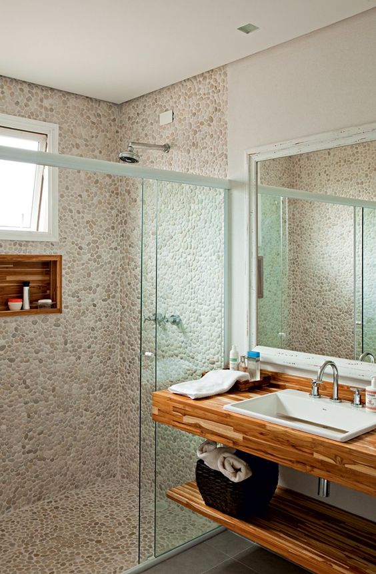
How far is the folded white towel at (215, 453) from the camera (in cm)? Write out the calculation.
Edges: (196, 450), (218, 469)
Physical span ≈ 14.7 cm
Span in pixels = √((218 − 196)² + (469 − 450)²) = 29 px
Focal length ≈ 530 px
Distance from the camera = focal length × physical span ÷ span in pixels = 530 × 14.7 ÷ 29 = 268.7 cm
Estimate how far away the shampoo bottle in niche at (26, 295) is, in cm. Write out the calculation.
Edges: (26, 281), (26, 310)
Physical span ≈ 18.6 cm
Span in pixels = 310 − 281 = 29 px
Distance from the camera = focal length × physical span ÷ span in pixels = 530 × 18.6 ÷ 29 = 339.9 cm
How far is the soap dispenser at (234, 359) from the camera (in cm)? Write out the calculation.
Edges: (234, 346), (234, 370)
Physical span ≈ 13.4 cm
Span in pixels = 370 − 346 = 24 px
Distance from the camera = focal length × physical span ÷ span in pixels = 530 × 13.4 ÷ 24 = 295.9 cm
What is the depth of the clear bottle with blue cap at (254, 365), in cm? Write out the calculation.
Edges: (253, 350), (253, 381)
Physical span ≈ 16.4 cm
Span in pixels = 381 − 350 = 31 px
Distance from the camera = focal length × physical span ÷ span in pixels = 530 × 16.4 ÷ 31 = 280.4 cm
